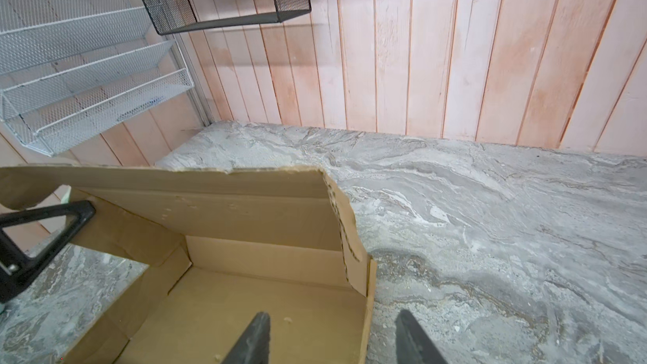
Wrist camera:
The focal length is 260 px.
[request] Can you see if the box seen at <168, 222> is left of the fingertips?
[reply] Yes.
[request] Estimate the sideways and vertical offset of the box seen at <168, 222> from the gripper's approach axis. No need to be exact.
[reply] The gripper should go 190 millimeters to the left and 102 millimeters down.
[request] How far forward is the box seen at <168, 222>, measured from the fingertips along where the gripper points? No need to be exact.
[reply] The box seen at <168, 222> is 196 millimeters ahead.
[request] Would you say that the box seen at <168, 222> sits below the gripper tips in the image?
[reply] No.
